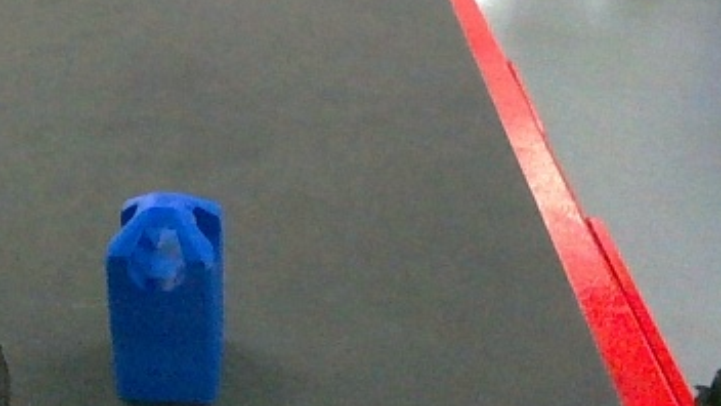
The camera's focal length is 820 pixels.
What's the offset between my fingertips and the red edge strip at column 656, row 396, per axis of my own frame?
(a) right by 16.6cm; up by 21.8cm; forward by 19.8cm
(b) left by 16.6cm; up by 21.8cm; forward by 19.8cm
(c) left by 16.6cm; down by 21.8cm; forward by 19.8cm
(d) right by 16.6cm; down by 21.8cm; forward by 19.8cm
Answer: (d) right by 16.6cm; down by 21.8cm; forward by 19.8cm
